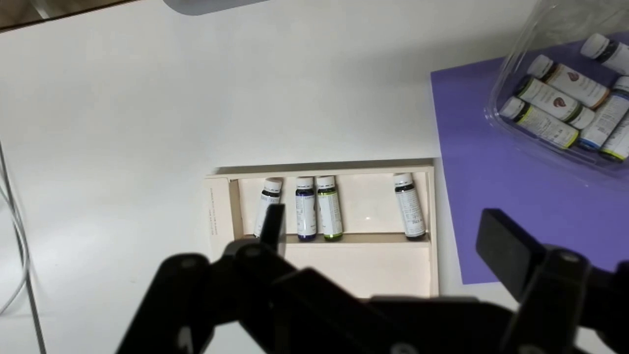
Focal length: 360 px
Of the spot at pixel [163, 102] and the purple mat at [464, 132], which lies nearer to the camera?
the purple mat at [464, 132]
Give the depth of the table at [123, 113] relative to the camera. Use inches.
19.9 inches
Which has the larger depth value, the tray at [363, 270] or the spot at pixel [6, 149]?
the spot at pixel [6, 149]
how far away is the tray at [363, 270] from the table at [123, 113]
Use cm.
39.3 centimeters
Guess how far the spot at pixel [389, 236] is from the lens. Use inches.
17.5 inches
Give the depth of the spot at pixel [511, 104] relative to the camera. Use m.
0.389 meters
